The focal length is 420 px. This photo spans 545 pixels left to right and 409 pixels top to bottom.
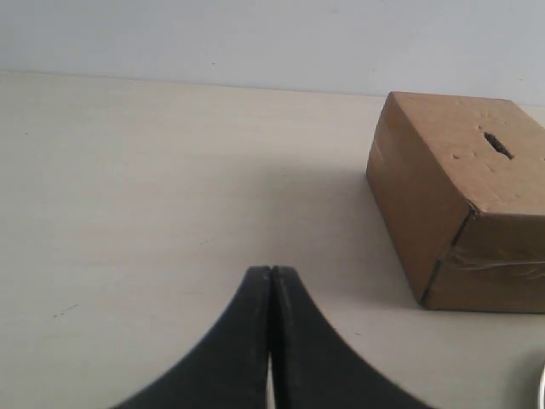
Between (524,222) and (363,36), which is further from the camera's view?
(363,36)

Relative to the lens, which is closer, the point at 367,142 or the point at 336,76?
the point at 367,142

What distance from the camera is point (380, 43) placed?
2.044ft

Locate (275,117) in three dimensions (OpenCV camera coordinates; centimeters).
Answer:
(0.6, -9.5, 58.1)

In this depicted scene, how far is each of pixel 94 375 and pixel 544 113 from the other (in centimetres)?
72.9

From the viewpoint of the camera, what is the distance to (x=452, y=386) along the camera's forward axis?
0.934 feet

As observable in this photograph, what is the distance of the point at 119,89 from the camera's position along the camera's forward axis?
60.4 cm

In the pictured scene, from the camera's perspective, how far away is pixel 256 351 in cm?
7.6

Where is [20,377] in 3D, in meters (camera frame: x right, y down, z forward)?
(-0.154, 0.118, 0.260)

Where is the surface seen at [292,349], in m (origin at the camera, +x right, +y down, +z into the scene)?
(0.004, 0.030, 0.076)

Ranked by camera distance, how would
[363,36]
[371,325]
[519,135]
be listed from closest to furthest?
[371,325] → [519,135] → [363,36]

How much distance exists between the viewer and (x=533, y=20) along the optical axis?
2.003 ft

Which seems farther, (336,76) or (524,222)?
(336,76)

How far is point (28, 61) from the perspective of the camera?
60.8cm

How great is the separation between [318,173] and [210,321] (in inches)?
8.98

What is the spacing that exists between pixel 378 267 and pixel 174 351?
0.18 m

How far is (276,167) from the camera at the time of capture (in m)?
0.48

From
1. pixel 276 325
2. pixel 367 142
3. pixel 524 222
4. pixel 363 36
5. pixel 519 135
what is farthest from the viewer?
pixel 363 36

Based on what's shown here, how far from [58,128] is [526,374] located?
51.7 centimetres

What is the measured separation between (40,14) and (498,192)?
58.9cm

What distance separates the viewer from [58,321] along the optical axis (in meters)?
0.29

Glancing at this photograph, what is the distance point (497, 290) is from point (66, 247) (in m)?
0.34

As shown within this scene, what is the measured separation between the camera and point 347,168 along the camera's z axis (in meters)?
0.49
